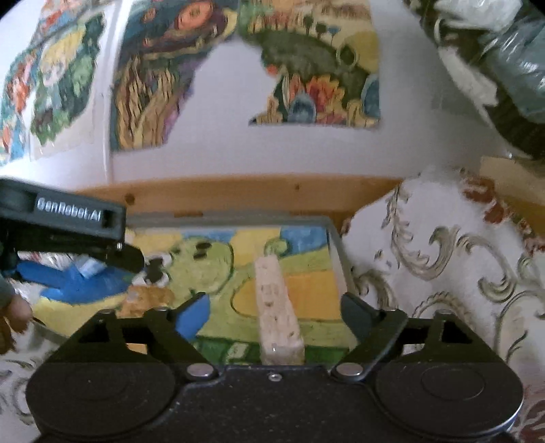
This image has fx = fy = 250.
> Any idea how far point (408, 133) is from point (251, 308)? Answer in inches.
~16.5 in.
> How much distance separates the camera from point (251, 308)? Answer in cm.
~25.4 cm.
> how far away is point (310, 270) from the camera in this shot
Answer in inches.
~12.1 in.
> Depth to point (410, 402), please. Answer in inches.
~1.6 in.
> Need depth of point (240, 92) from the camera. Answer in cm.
~39.9 cm.
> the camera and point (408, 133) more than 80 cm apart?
No.
